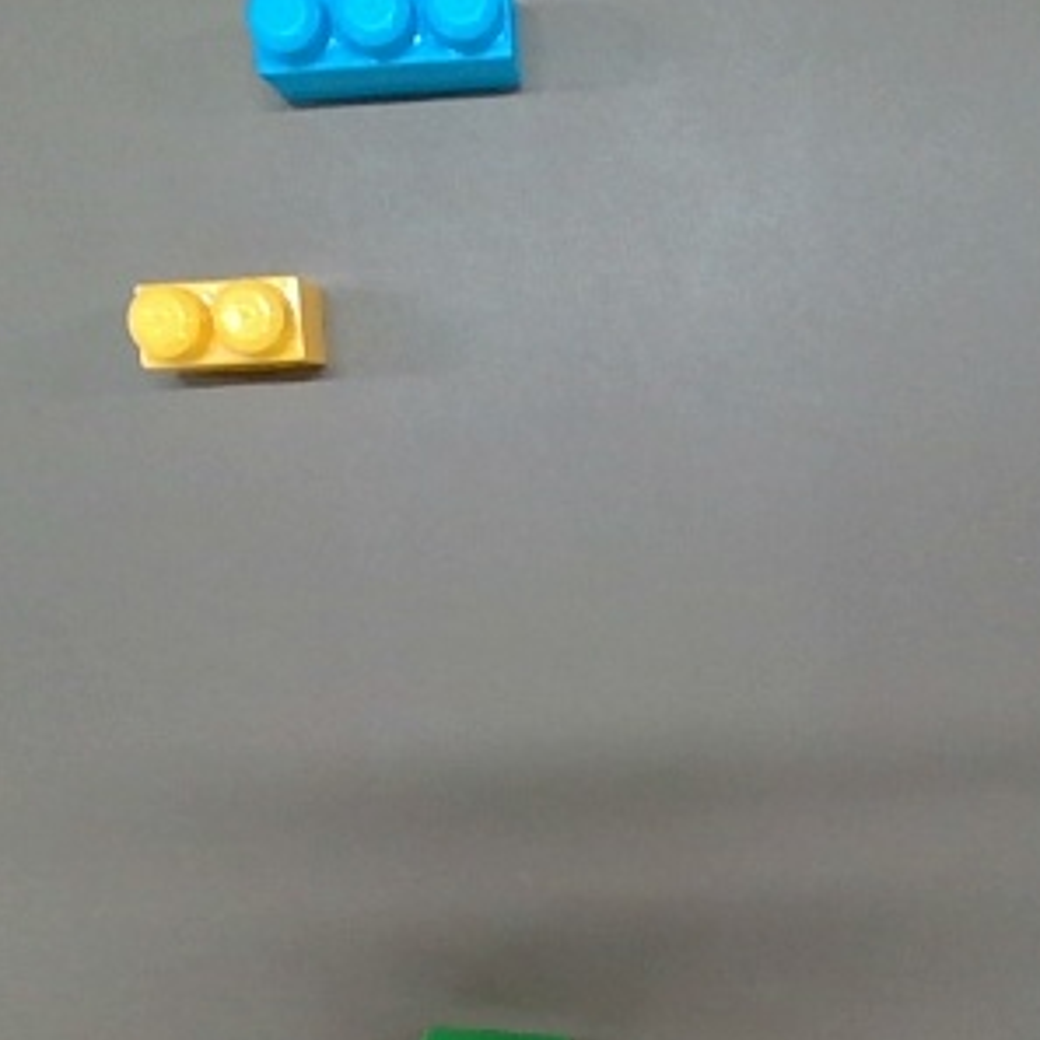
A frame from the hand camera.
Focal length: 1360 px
Q: Sorting by position in the frame with the lowest in the image listed first, which of the yellow block at [187, 323] or the blue three-stud brick at [372, 33] comes first?
A: The yellow block
Q: Looking at a transparency of this image from the side where it reads correctly, is the yellow block at [187, 323] to the right or left?
A: Left
Q: Would it be wrong to deny that the yellow block at [187, 323] is to the left of the blue three-stud brick at [372, 33], from the camera's perspective?
A: Yes
